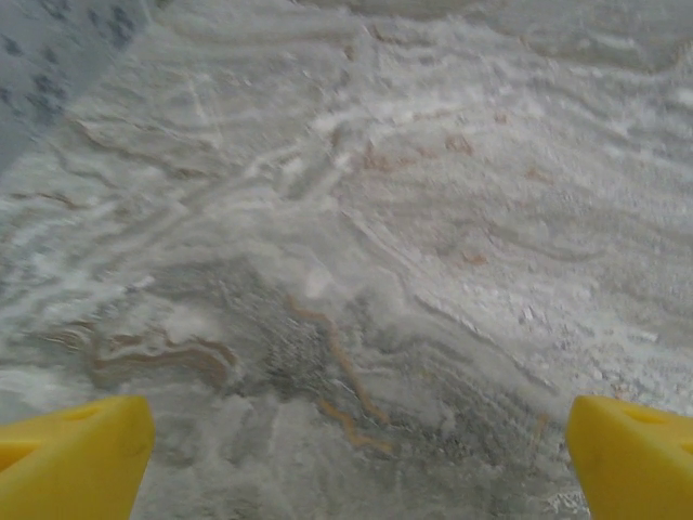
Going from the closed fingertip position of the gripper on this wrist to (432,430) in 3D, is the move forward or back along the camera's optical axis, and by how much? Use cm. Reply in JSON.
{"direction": "forward", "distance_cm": 4.5}

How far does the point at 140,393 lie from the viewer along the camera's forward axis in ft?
0.489

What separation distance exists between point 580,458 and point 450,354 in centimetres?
6.6

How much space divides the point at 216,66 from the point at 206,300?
0.184 meters

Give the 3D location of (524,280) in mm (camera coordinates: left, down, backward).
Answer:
(-70, 8, -171)

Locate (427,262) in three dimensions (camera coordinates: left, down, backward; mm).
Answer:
(-31, 1, -178)

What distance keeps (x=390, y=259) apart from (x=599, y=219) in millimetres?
96

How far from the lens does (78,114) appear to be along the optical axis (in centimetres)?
25.4

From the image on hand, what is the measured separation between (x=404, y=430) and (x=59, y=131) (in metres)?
0.252

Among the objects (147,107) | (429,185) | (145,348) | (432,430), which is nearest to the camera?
(432,430)

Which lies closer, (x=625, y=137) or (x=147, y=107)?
(x=625, y=137)

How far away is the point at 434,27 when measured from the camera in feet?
0.984

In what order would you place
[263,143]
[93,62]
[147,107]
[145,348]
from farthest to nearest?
[93,62] > [147,107] > [263,143] > [145,348]

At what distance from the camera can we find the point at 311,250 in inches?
7.25

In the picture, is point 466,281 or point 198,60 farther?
point 198,60

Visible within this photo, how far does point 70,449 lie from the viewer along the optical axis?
0.070m

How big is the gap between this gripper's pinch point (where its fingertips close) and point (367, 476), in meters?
0.049

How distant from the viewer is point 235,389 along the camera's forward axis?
149 millimetres

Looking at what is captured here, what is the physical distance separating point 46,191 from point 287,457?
7.30 inches

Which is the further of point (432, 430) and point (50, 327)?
point (50, 327)

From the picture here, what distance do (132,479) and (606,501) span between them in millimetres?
95

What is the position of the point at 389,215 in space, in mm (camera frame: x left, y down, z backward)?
(-17, -21, -195)

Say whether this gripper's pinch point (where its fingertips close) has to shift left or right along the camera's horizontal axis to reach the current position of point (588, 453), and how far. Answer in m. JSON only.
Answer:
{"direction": "right", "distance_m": 0.047}

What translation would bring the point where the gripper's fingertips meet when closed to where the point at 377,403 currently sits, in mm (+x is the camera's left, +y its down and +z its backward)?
(-7, 13, -51)

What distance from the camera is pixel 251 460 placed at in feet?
0.442

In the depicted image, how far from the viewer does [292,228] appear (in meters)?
0.192

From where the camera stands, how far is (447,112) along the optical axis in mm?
240
